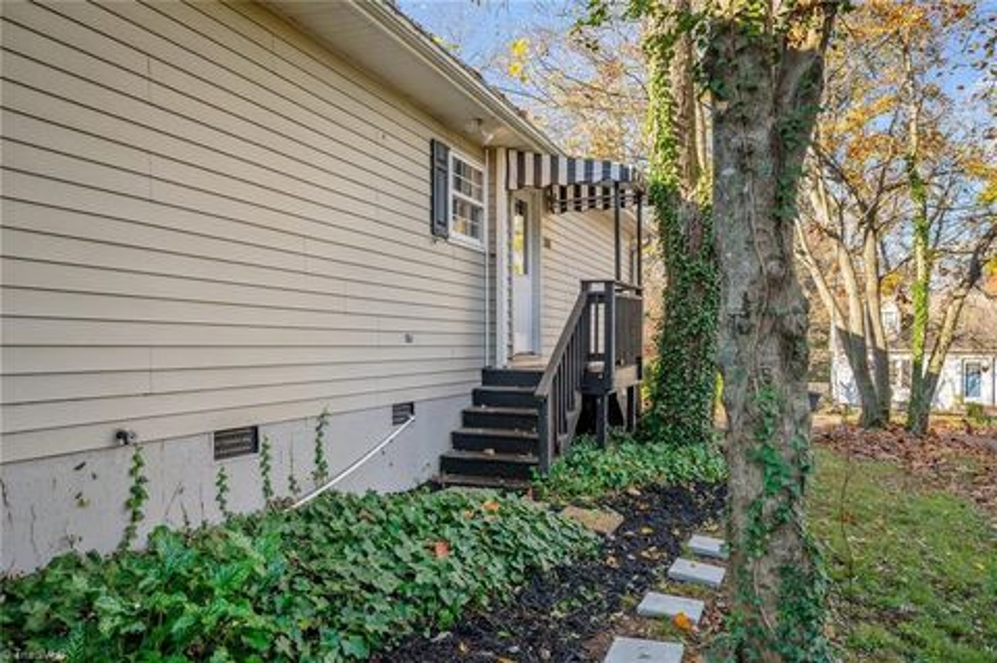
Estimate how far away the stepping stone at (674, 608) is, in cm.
397.9
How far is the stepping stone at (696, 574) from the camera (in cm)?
459.4
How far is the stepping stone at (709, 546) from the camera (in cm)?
520.3
